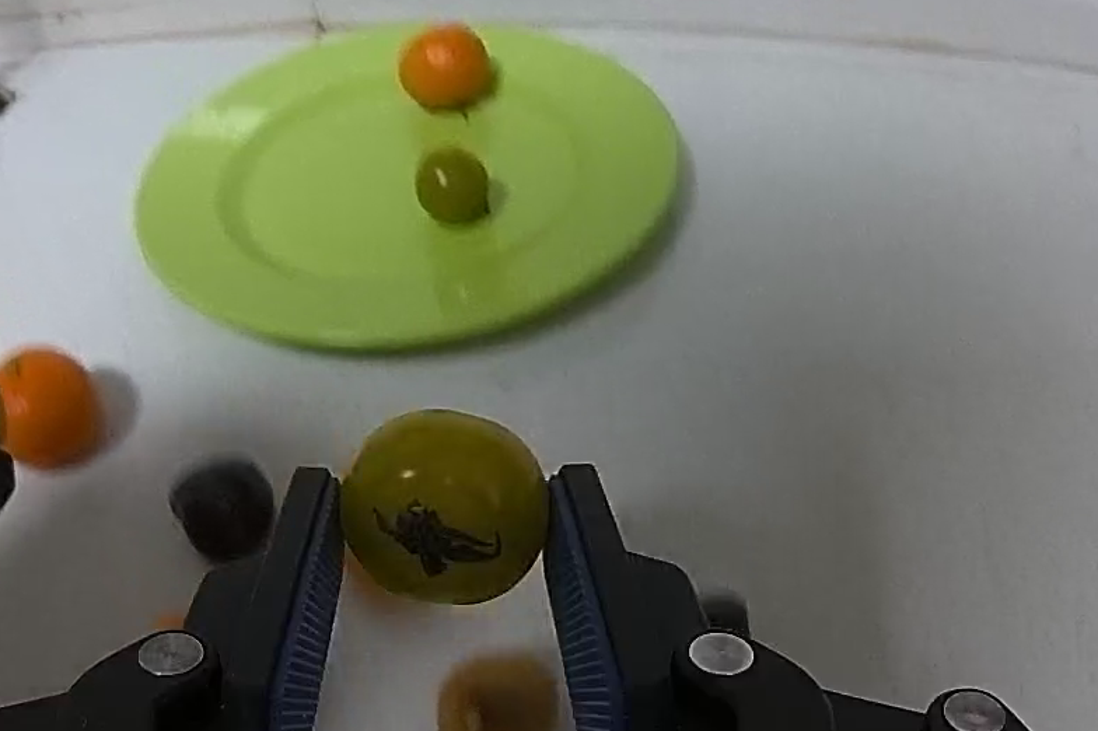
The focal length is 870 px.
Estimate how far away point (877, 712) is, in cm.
7.1
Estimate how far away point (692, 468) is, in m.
0.235
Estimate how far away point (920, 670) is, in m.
0.176
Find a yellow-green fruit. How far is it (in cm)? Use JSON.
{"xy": [446, 521], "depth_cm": 11.2}
